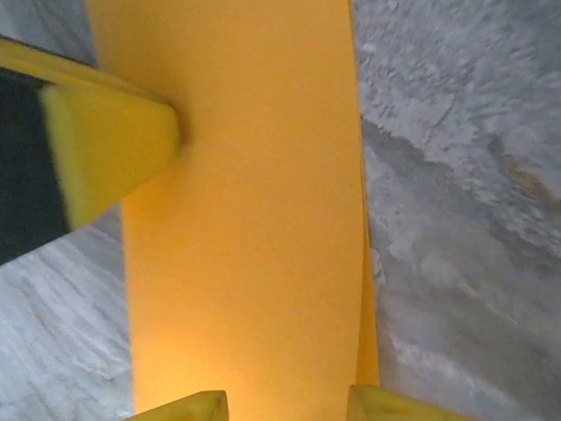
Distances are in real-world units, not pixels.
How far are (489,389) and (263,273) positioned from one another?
0.07 meters

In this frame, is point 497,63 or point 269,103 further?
point 269,103

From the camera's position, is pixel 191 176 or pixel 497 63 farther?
pixel 191 176

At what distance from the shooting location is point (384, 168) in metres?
0.10

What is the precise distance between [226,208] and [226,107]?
0.03m

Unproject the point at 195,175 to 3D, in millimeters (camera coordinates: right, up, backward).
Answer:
(-26, 11, -144)

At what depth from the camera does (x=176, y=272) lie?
0.16 meters

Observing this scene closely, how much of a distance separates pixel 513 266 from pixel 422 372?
0.03 metres

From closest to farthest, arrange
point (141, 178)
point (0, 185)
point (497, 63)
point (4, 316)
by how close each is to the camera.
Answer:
point (497, 63), point (0, 185), point (141, 178), point (4, 316)

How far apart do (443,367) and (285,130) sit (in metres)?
0.07

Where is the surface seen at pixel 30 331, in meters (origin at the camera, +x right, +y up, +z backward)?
(-0.138, -0.067, -0.253)

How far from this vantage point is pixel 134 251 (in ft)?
0.57

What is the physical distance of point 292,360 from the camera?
13.2 centimetres

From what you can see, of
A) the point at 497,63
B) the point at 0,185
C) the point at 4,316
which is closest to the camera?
the point at 497,63

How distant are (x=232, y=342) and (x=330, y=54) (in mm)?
91

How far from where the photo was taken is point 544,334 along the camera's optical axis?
0.291 ft

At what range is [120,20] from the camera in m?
0.15

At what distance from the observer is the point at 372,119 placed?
10.4 centimetres

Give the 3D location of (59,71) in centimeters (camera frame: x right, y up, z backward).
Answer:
(-5.8, 3.6, -12.4)

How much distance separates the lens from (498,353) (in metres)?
0.10

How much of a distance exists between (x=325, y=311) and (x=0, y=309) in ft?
0.79

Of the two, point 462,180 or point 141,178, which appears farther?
point 141,178

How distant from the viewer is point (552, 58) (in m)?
0.08
